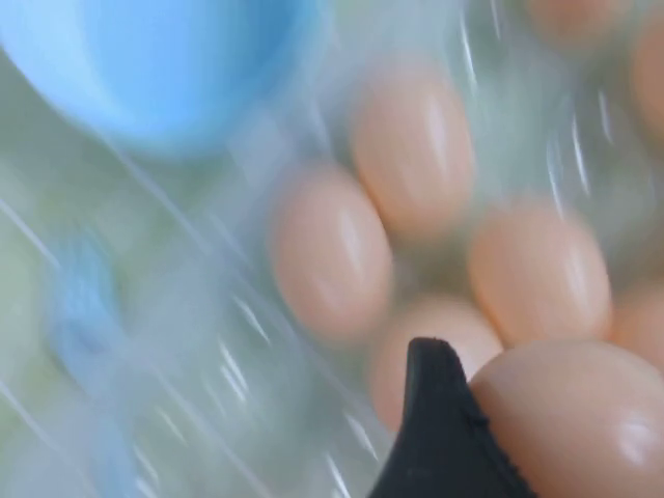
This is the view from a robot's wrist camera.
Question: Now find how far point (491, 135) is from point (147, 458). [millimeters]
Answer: 195 mm.

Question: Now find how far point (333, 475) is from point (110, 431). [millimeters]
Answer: 93 mm.

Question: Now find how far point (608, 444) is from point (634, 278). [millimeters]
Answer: 169 mm.

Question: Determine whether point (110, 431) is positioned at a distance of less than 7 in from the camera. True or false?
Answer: False.

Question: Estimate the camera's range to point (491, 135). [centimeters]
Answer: 27.3 cm.

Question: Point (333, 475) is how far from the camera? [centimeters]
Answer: 24.8 cm.

